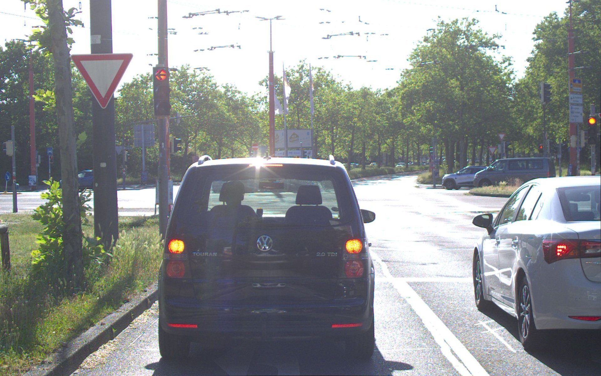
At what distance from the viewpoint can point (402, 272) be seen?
16.1 m

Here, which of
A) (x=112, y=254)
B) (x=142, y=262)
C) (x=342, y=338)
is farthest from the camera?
(x=142, y=262)

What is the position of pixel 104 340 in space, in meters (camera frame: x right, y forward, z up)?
(-1.65, 9.13, -1.32)

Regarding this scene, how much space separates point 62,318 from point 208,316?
2.18m

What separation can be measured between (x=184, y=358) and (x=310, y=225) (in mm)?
1456

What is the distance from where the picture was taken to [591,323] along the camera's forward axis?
8.12m

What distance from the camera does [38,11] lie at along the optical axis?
12213mm

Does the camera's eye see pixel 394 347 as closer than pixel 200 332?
No

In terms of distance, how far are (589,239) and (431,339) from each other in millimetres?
2104

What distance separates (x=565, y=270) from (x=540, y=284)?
418mm

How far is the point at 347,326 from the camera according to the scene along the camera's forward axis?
313 inches

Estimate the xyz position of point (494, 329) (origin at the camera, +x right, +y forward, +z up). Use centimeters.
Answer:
(190, 1040, -140)

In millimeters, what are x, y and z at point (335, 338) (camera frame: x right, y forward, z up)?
(273, 7983, -1139)

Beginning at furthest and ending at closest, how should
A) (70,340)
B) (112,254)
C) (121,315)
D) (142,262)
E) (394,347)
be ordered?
1. (142,262)
2. (112,254)
3. (121,315)
4. (394,347)
5. (70,340)

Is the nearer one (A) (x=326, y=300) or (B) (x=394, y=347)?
(A) (x=326, y=300)

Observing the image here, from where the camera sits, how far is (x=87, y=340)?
29.1 ft

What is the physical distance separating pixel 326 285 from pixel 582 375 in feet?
6.78

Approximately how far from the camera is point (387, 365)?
27.7ft

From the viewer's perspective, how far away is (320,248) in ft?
26.1

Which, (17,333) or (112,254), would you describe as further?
(112,254)

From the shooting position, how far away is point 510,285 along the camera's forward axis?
10.2m

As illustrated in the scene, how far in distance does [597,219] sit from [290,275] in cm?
248

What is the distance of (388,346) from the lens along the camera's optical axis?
9496 millimetres
